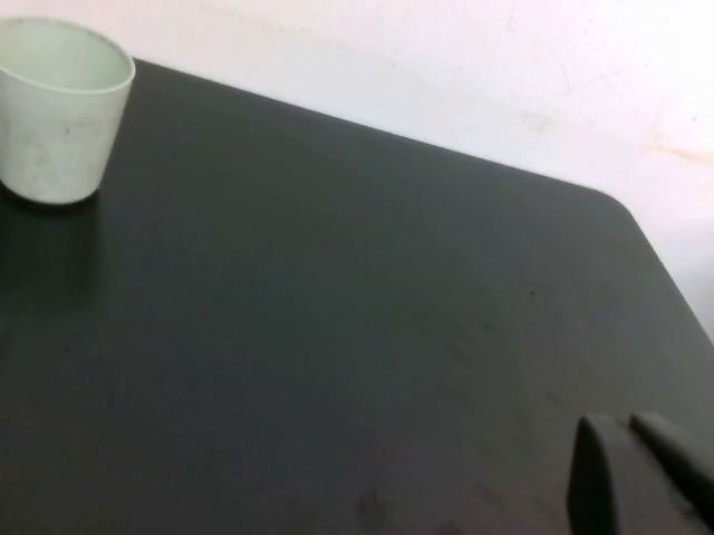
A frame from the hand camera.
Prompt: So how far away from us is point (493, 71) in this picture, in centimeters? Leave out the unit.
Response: 60.2

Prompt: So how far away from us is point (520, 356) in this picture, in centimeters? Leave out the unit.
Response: 45.9

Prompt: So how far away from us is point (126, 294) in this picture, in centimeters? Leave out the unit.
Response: 37.3

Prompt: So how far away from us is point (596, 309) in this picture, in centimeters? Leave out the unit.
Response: 53.6

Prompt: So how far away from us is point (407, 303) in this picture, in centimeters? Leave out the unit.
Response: 45.7

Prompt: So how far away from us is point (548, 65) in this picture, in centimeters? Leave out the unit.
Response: 60.1

